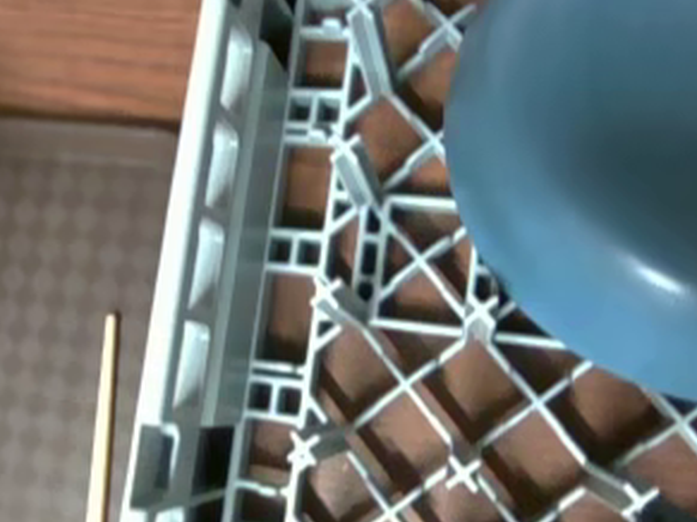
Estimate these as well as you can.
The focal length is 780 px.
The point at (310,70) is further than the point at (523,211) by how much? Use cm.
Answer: around 12 centimeters
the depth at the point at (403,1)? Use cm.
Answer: around 38 centimeters
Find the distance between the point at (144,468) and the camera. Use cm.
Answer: around 27 centimeters
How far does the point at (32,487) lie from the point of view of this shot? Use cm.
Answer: around 36 centimeters
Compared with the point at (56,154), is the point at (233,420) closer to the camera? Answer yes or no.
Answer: yes
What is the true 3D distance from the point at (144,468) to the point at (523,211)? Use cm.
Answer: around 16 centimeters
